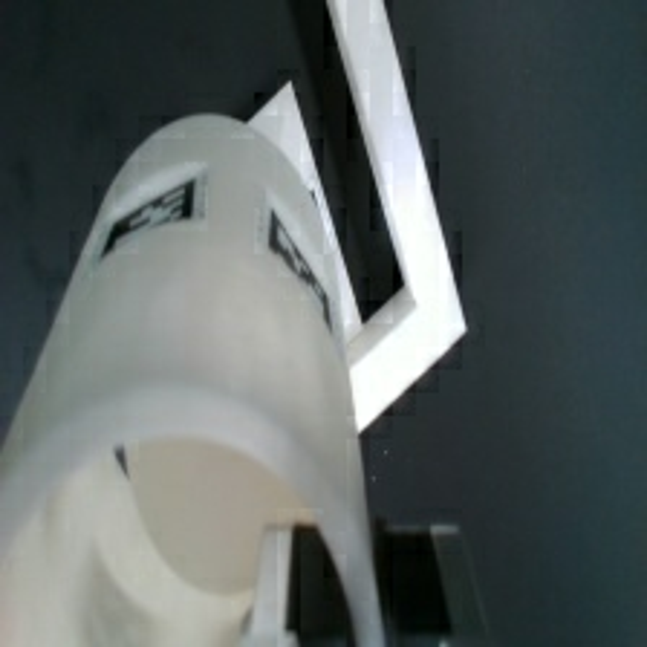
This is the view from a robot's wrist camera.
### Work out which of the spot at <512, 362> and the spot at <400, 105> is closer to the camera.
the spot at <400, 105>

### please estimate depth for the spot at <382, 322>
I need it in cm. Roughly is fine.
Its depth is about 25 centimeters.

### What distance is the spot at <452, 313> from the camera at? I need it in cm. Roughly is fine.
It's about 24 centimeters away.

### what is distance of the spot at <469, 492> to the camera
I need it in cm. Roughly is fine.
About 28 centimeters from the camera.

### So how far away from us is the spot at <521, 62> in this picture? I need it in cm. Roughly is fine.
About 25 centimeters.

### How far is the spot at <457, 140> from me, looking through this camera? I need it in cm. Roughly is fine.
I'd say 25 centimeters.

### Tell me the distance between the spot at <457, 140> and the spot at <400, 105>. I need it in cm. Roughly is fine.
I get 5 centimeters.

